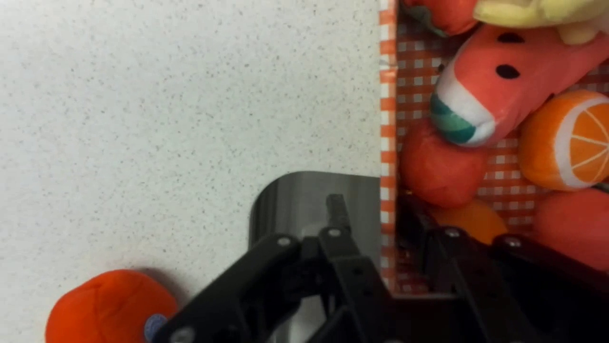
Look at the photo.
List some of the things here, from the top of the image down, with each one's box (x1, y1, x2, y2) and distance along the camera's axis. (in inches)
plush watermelon slice: [430, 25, 609, 146], 6.2 in
orange plush fruit: [519, 90, 609, 191], 6.8 in
red plush fruit: [399, 119, 489, 208], 7.1 in
orange-red plush ball: [534, 189, 609, 271], 7.1 in
orange plush fruit: [429, 199, 508, 245], 7.5 in
orange-red plush ball: [45, 270, 177, 343], 9.2 in

